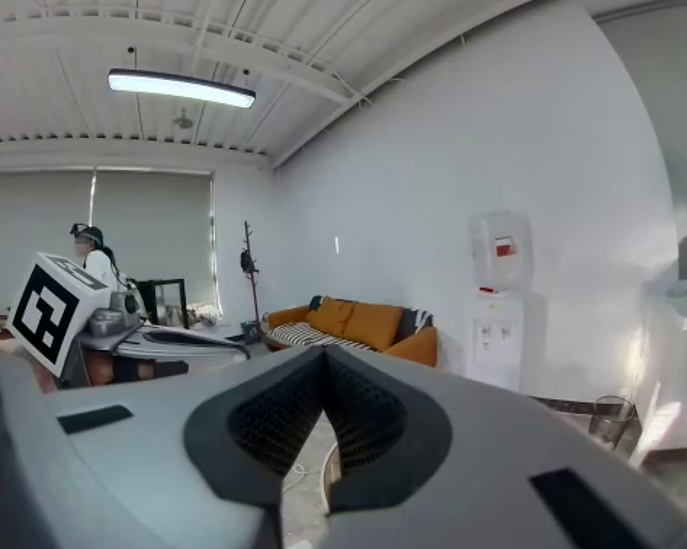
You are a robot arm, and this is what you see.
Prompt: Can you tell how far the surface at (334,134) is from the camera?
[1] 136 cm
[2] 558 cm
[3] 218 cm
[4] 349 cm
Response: [3] 218 cm

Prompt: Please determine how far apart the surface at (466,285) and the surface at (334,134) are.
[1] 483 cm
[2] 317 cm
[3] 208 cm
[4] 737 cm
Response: [3] 208 cm

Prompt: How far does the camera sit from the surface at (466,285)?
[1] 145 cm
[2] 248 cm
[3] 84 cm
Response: [1] 145 cm

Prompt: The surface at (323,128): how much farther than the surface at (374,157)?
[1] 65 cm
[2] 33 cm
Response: [2] 33 cm

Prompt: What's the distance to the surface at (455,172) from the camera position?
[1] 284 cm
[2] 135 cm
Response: [2] 135 cm

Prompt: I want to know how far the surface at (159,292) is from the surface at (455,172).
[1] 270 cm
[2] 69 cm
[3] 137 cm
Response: [1] 270 cm

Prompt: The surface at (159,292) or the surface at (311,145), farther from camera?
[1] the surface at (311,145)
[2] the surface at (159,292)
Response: [1] the surface at (311,145)

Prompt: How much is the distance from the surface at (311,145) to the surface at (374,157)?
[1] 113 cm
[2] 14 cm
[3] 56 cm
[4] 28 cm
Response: [1] 113 cm

